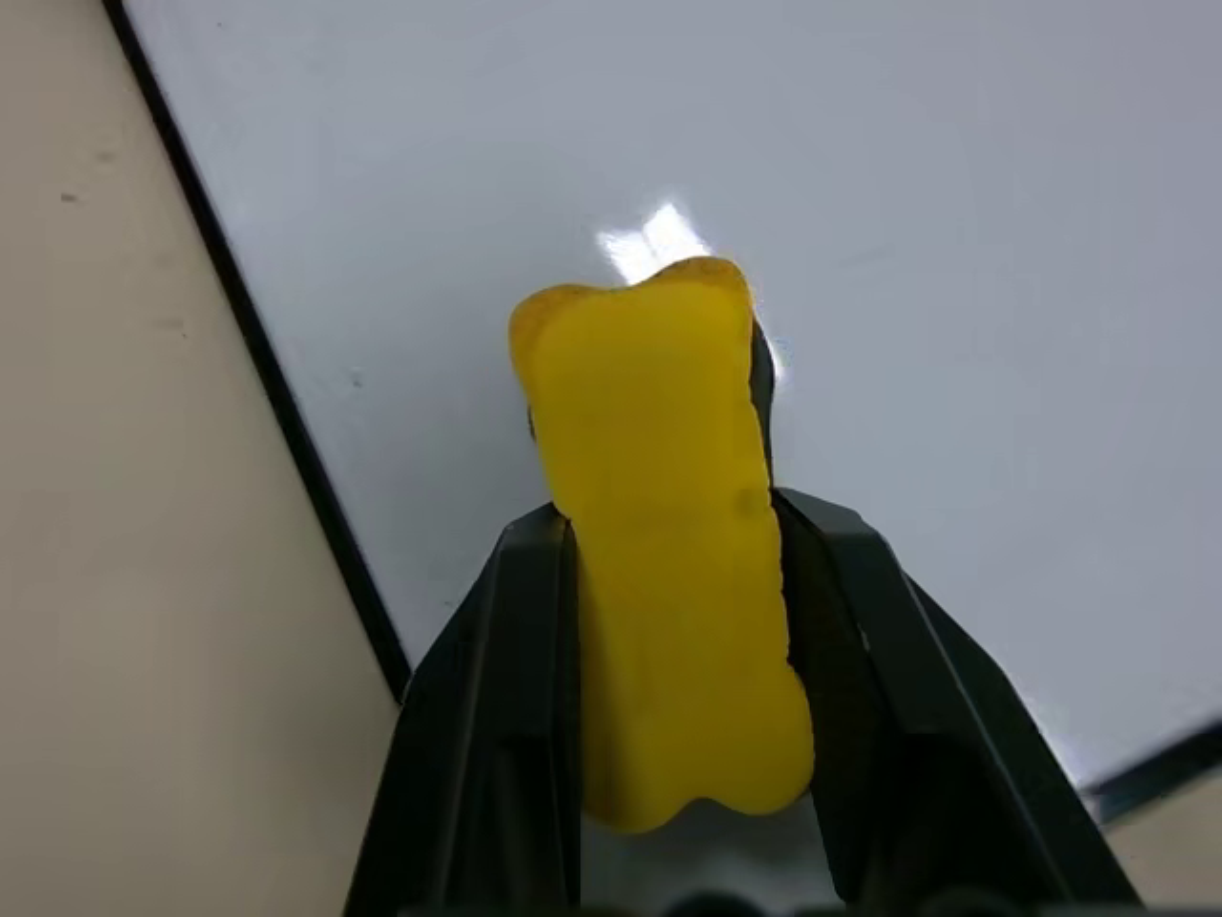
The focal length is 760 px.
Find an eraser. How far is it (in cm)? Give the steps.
Location: (669, 554)
Endpoints: (625, 287), (710, 800)
Span in pixels = √((710 − 625)² + (800 − 287)²) = 520 px
Real span ≈ 5.8 cm
Distance from the camera = focal length × real span / span in pixels = 760 × 5.8 / 520 = 8.5 cm
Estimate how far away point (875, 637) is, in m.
0.067
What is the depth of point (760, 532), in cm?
8.2
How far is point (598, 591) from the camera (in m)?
0.082
